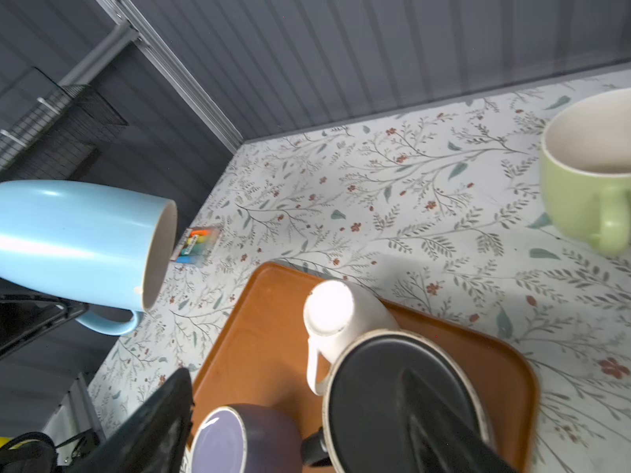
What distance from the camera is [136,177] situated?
2.191 feet

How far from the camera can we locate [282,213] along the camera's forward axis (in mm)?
531

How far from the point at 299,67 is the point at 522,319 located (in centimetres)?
55.5

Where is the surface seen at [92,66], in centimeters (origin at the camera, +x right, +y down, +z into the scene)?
(-51.0, -36.5, 55.5)

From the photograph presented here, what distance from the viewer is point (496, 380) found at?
24.9 centimetres

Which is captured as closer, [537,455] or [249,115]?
[537,455]

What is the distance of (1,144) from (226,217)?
44.4 cm

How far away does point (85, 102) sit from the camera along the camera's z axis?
1.804ft

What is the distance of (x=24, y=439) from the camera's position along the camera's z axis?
39.7cm

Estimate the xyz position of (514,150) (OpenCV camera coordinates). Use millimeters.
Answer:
(250, -103, 356)

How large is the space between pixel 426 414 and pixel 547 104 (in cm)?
44.1

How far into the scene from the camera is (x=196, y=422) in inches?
14.86

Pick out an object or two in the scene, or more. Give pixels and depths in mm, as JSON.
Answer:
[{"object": "upside-down black mug", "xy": [401, 401], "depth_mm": 98}, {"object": "blue mug", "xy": [61, 241], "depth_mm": 153}]

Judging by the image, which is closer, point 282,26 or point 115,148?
point 282,26

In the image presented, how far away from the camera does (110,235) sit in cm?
16.2

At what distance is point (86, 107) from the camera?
0.553 m

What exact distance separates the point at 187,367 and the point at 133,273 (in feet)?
1.149

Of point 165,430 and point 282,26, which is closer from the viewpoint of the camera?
point 165,430
